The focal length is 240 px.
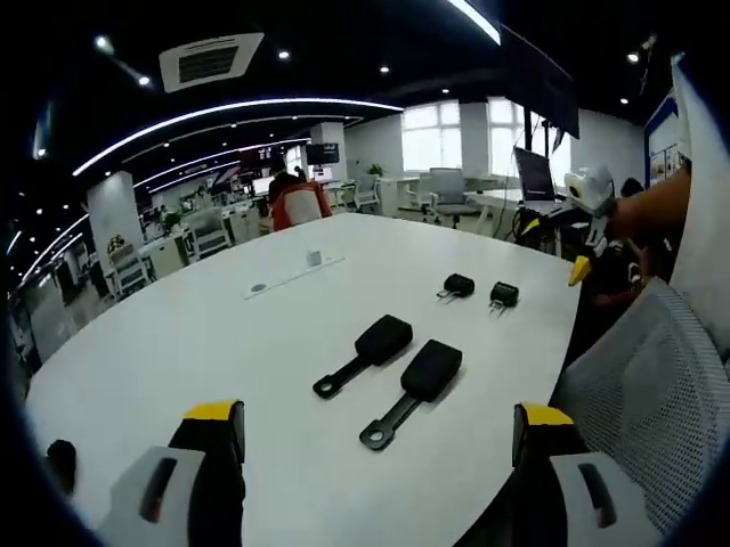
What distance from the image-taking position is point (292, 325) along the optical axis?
0.382 meters

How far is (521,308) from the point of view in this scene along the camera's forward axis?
14.49 inches

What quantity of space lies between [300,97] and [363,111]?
179.6 cm

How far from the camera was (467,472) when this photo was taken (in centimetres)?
16.2

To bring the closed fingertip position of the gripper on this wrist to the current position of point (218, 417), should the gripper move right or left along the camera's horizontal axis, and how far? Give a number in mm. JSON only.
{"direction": "left", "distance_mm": 66}

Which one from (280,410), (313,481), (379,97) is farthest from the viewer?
(379,97)

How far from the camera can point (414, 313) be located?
0.386m

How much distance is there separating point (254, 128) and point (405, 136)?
12.086 feet

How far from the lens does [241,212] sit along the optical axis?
2908 millimetres

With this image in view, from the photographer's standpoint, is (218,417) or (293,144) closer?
(218,417)

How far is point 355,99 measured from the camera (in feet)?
12.500

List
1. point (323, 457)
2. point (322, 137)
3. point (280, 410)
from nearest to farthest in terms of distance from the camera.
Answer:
1. point (323, 457)
2. point (280, 410)
3. point (322, 137)

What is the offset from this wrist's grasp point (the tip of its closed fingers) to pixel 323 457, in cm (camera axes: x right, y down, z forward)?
(-5.5, 10.3, 7.3)

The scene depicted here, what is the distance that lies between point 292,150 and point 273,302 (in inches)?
254.72

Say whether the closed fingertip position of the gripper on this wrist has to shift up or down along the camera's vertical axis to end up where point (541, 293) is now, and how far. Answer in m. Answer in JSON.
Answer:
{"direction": "up", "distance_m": 0.052}

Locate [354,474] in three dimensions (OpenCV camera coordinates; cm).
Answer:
(-2.0, 16.9, 17.3)

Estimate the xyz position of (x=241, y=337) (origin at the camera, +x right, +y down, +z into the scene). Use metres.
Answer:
(-0.225, 0.079, 0.352)

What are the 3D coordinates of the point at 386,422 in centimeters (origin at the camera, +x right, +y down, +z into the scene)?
(1.0, 13.5, 22.1)

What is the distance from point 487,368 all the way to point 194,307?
1.963ft

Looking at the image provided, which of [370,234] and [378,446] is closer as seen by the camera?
[378,446]

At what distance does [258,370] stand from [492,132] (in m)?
4.867

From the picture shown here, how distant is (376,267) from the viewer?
556 millimetres

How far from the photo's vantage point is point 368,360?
302 mm

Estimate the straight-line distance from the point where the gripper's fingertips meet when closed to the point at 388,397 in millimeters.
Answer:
151

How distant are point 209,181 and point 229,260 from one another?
646.0 centimetres

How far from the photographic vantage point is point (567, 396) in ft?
0.692

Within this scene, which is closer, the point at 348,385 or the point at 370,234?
the point at 348,385
